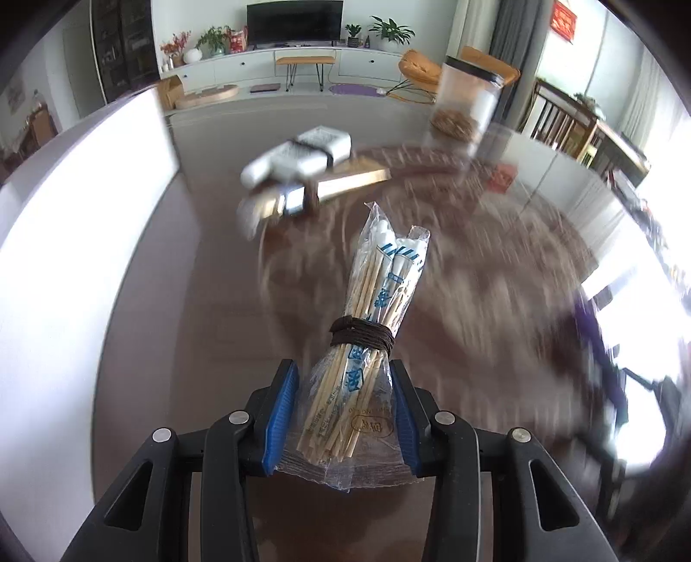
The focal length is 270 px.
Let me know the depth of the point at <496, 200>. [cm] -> Its depth is about 23.3 centimetres.
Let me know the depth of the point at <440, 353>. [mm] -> About 145 millimetres from the camera.
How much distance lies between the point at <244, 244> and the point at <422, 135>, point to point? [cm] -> Just about 28.0 centimetres.
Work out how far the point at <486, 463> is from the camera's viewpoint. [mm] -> Maybe 61 millimetres.
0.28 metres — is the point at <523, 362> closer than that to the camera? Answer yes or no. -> Yes.
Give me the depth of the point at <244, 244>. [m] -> 0.175 metres or so.
